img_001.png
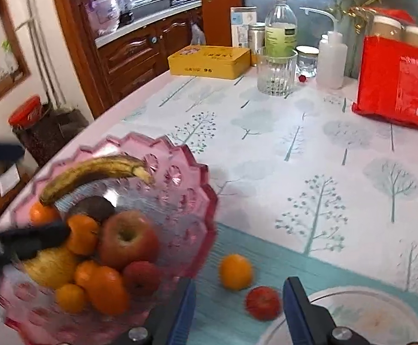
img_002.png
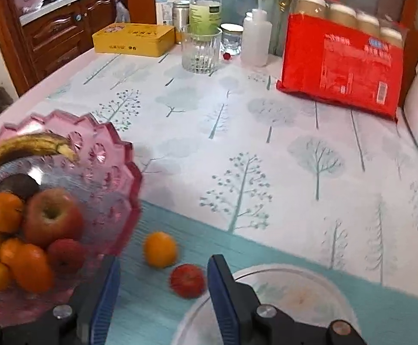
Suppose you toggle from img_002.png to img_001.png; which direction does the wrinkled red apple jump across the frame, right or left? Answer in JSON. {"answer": "right"}
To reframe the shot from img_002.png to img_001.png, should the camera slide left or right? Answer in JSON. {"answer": "left"}
